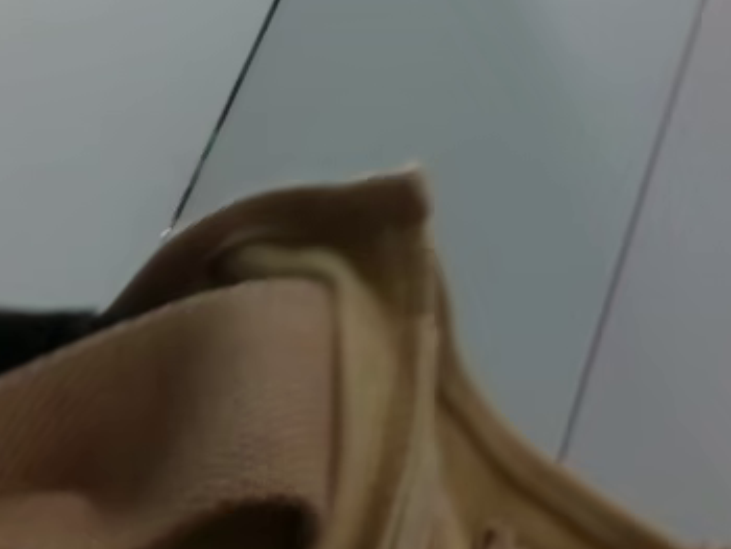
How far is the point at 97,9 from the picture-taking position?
882 millimetres

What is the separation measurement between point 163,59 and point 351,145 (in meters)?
0.18

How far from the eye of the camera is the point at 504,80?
2.521ft

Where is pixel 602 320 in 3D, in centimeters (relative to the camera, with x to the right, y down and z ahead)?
(11.8, 2.3, 63.7)

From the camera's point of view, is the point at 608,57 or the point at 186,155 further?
the point at 186,155

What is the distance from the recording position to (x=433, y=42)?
0.83 m

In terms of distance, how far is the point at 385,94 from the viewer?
831 mm

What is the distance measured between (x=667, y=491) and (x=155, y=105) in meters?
0.50

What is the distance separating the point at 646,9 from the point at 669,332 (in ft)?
0.70

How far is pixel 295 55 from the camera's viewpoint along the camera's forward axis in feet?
3.00

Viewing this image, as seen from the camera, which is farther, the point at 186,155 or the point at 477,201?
the point at 186,155

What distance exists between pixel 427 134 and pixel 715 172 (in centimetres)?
20.2

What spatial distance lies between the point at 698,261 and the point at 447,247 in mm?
157

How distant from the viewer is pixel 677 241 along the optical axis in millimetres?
634

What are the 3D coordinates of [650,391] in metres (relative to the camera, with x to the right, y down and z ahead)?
(0.133, 0.054, 0.602)

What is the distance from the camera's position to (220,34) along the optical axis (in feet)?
3.13

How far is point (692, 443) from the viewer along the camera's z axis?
1.887 feet

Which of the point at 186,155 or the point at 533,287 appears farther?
the point at 186,155

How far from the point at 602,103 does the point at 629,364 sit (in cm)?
16.8

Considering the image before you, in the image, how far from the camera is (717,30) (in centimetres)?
68.7

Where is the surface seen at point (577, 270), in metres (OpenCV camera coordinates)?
(0.110, -0.002, 0.664)
